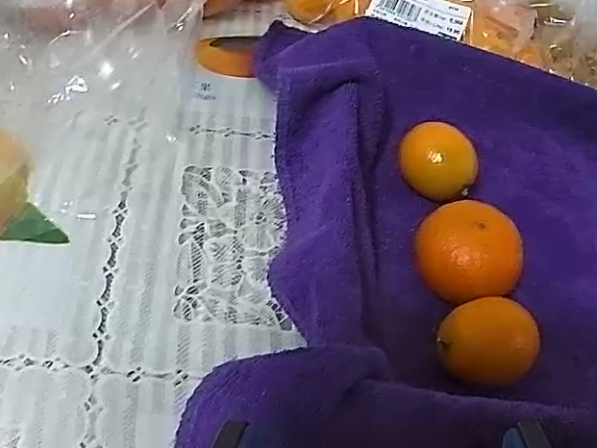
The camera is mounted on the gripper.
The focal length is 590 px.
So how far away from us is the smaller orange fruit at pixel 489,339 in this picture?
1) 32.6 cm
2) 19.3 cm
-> 2
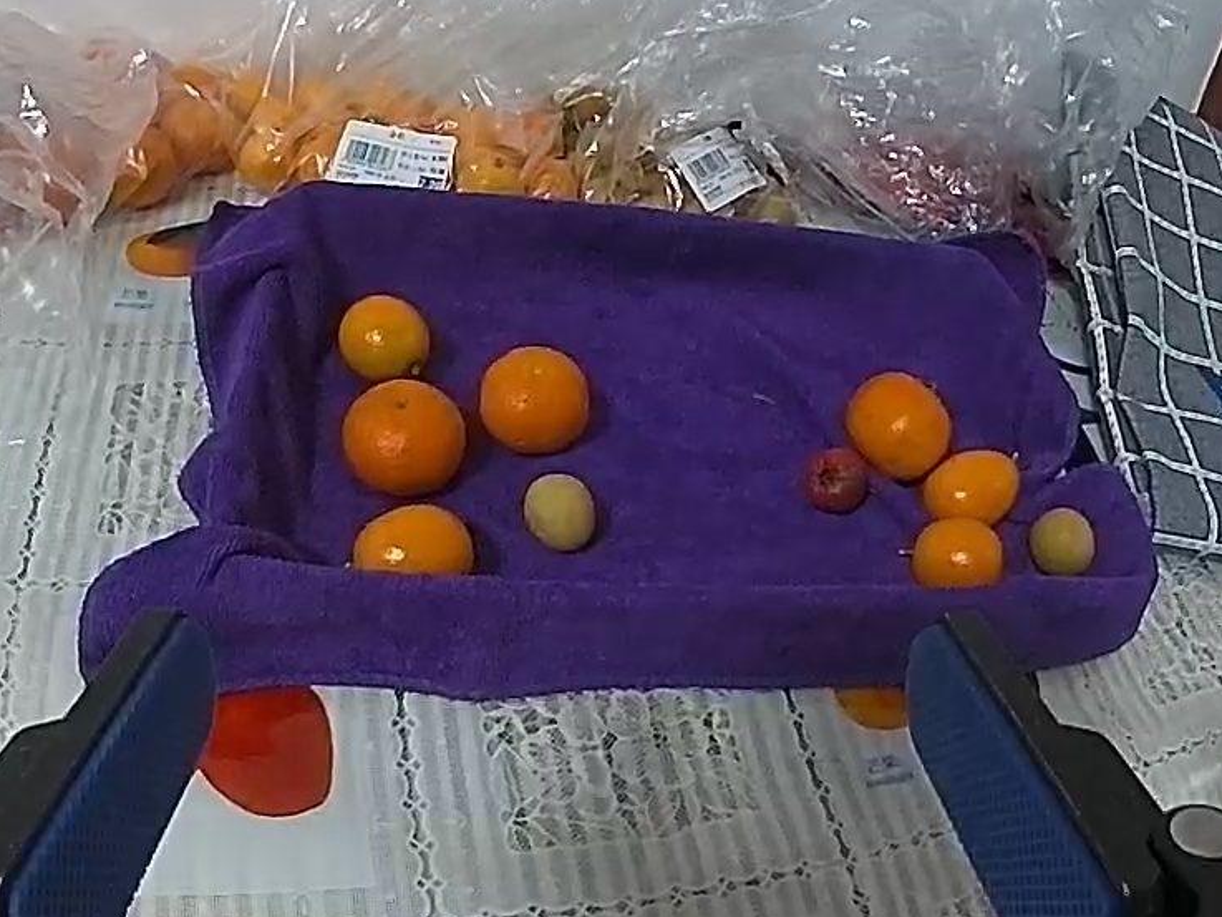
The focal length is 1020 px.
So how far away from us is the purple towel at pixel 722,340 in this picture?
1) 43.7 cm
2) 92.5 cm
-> 1
